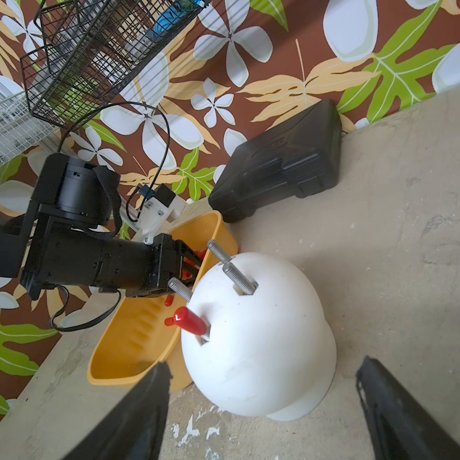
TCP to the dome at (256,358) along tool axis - 4.8 cm
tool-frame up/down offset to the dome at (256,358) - 5.2 cm down
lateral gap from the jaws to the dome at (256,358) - 0.6 cm left
